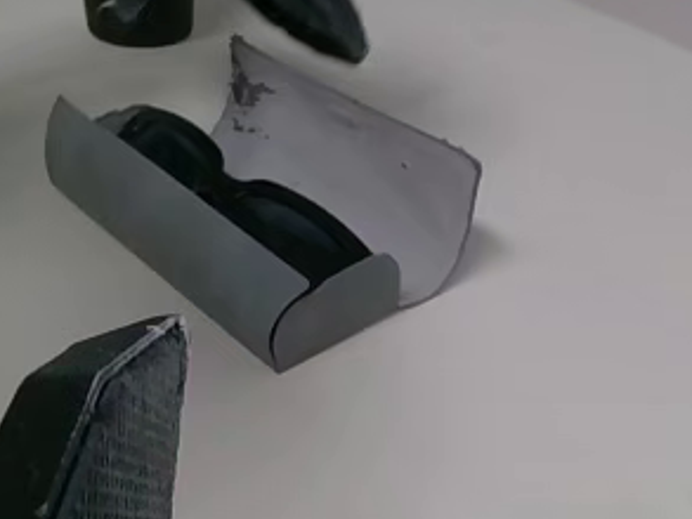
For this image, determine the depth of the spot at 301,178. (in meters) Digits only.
0.392
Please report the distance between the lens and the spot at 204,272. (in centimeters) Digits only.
31.0
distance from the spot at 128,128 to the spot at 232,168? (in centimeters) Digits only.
5.3
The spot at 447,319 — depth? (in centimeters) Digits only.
32.7
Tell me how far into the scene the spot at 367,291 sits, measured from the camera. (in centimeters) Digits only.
31.8
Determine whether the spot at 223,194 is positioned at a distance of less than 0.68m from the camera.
Yep.
